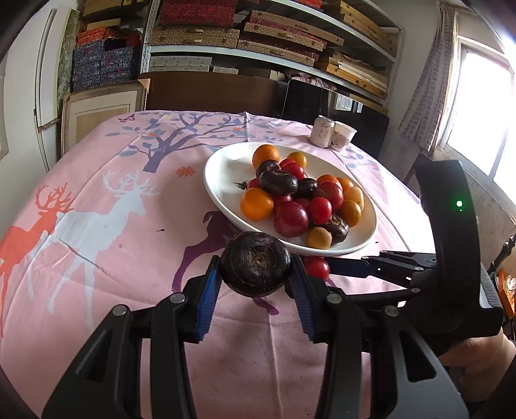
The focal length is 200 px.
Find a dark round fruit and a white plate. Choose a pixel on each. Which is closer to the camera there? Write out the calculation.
Dark round fruit: at (255, 268), depth ≈ 10.7 cm
White plate: at (223, 168), depth ≈ 28.1 cm
Depths: 10.7 < 28.1
Closer: dark round fruit
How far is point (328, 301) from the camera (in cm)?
7.1
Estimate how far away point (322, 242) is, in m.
0.195
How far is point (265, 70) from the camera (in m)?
1.084
